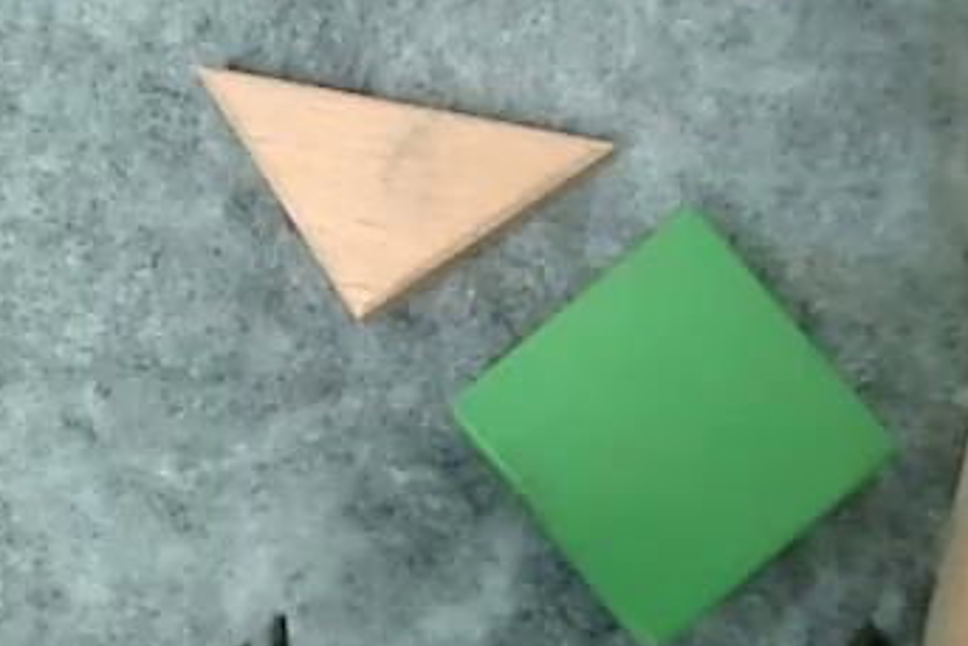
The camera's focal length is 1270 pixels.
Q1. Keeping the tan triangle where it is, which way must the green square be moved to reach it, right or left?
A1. left

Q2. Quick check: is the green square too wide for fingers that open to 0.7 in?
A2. yep

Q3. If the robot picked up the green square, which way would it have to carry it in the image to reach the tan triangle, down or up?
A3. up

